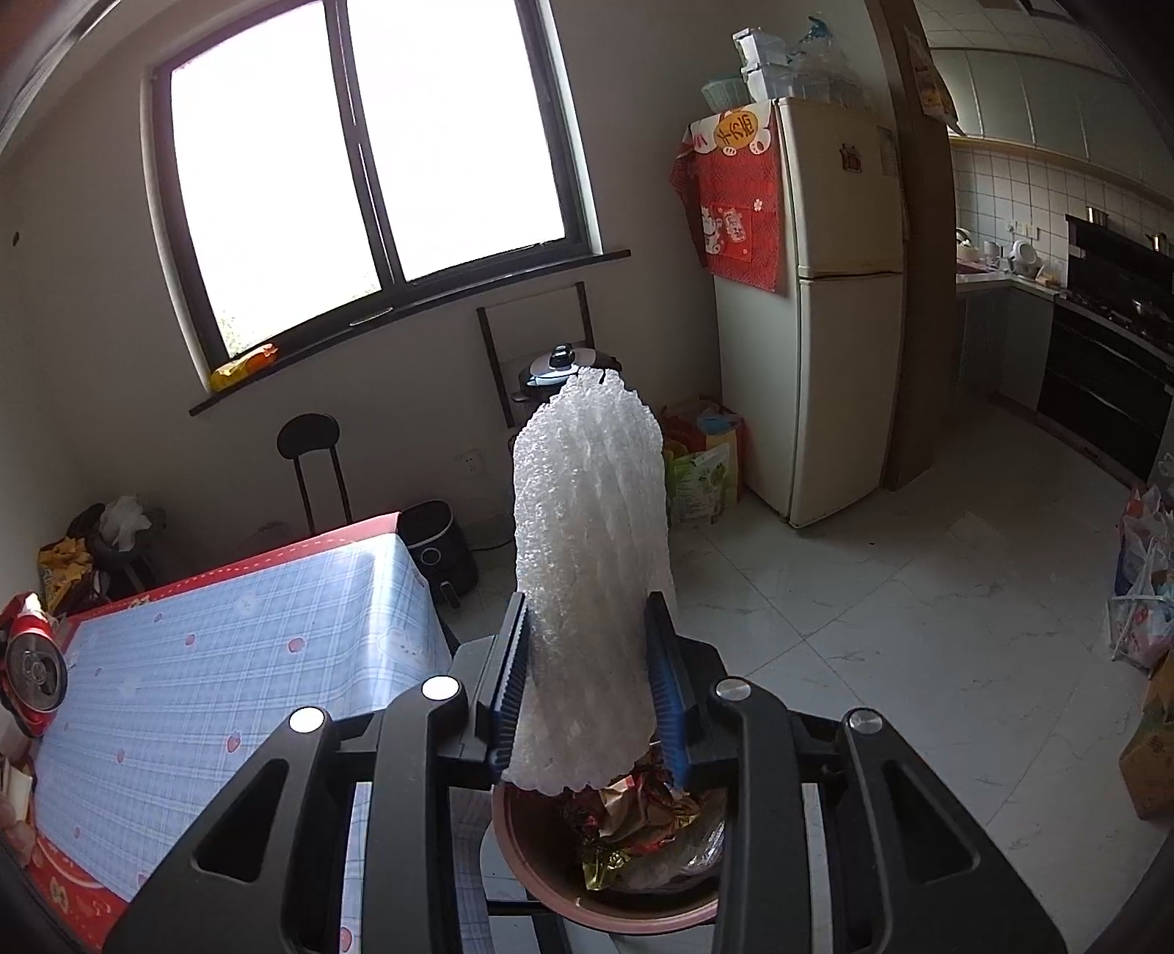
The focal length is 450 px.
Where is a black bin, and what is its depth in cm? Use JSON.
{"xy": [440, 546], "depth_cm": 138.4}
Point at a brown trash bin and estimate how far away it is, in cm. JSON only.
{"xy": [536, 866], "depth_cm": 27.9}
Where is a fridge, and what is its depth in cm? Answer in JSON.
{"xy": [814, 309], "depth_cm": 101.6}
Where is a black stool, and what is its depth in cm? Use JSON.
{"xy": [308, 437], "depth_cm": 113.2}
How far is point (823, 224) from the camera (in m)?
0.90
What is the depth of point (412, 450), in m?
1.47
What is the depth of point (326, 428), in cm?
112.2
